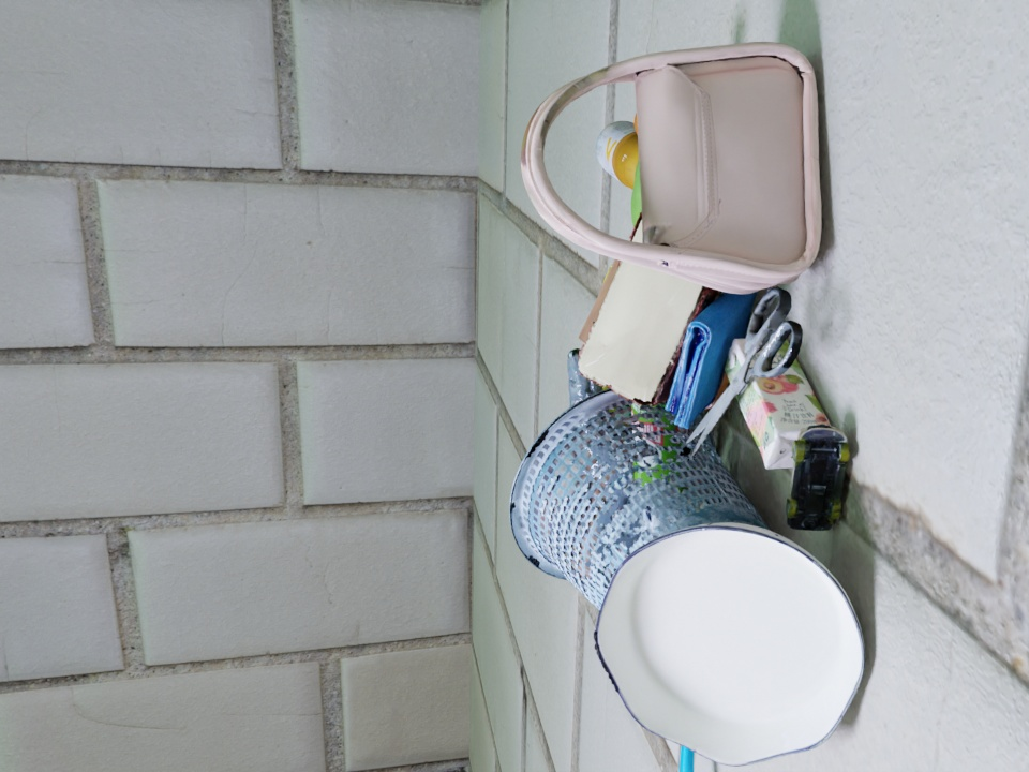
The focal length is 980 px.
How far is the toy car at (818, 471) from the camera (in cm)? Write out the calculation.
Edge pixels: (826, 425), (813, 530)
Actual span ≈ 8.2 cm
Span in the image = √((826 - 813)² + (530 - 425)²) = 106 px
Distance = focal length × actual span / span in the image = 980 × 8.2 / 106 = 75.8 cm
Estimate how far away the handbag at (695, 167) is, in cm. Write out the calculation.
Edge pixels: (521, 167), (820, 167)
Actual span ≈ 23.6 cm
Span in the image = 820 - 521 = 299 px
Distance = focal length × actual span / span in the image = 980 × 23.6 / 299 = 77.4 cm
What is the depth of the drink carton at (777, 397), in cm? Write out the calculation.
Edge pixels: (735, 339), (792, 469)
Actual span ≈ 11.7 cm
Span in the image = √((792 - 735)² + (469 - 339)²) = 142 px
Distance = focal length × actual span / span in the image = 980 × 11.7 / 142 = 80.7 cm
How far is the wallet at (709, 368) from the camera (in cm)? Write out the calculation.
Edge pixels: (745, 294), (679, 428)
Actual span ≈ 13.4 cm
Span in the image = √((745 - 679)² + (428 - 294)²) = 149 px
Distance = focal length × actual span / span in the image = 980 × 13.4 / 149 = 88.1 cm
